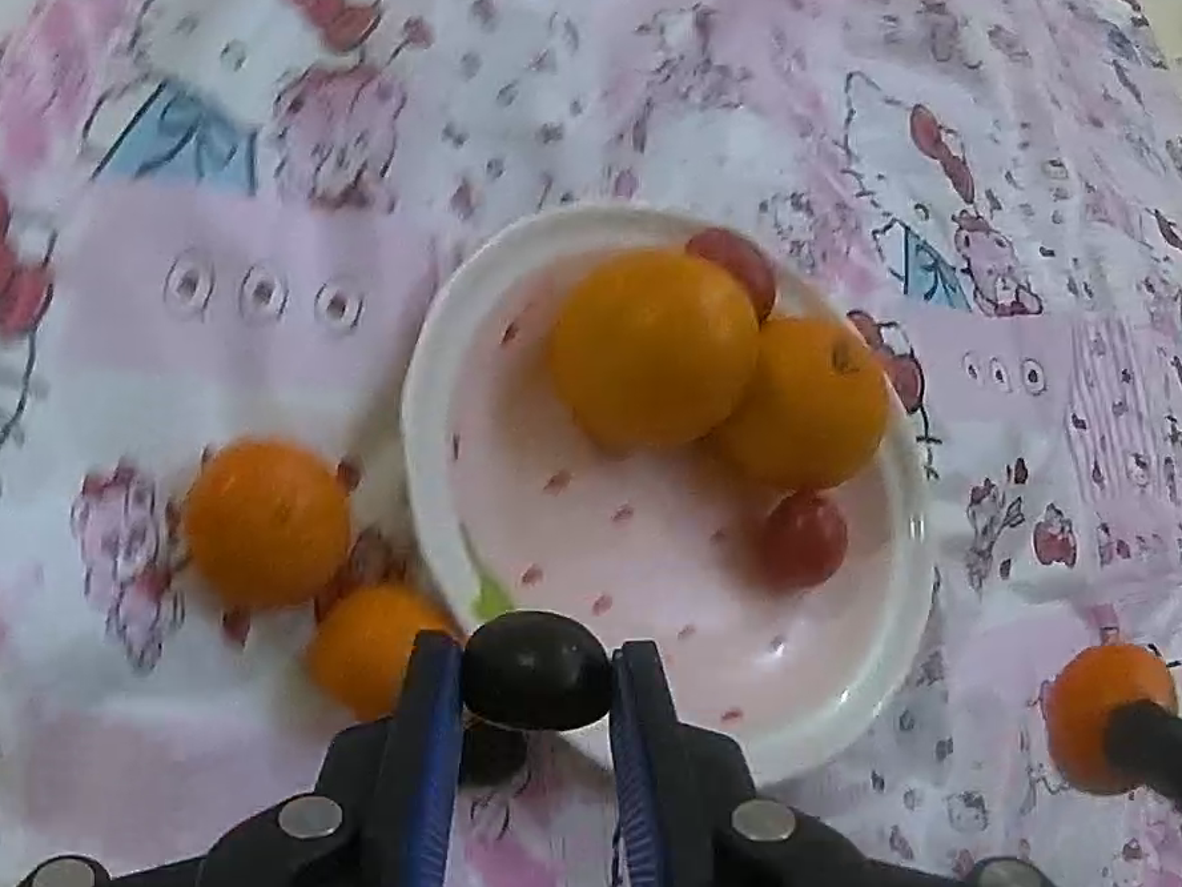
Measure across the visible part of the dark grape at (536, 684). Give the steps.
Real size ≈ 1.8 cm
Edge pixels: (536, 611), (536, 731)
Size in the image = 731 − 611 = 120 px
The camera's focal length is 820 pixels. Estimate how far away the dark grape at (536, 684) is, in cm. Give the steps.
Distance = focal length × real size / size in the image = 820 × 1.8 / 120 = 12.3 cm
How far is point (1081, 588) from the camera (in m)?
0.335
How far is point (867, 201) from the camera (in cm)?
34.9
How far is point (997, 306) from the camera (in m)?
0.357
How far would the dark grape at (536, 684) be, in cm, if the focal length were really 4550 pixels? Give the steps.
Distance = focal length × real size / size in the image = 4550 × 1.8 / 120 = 68.2 cm
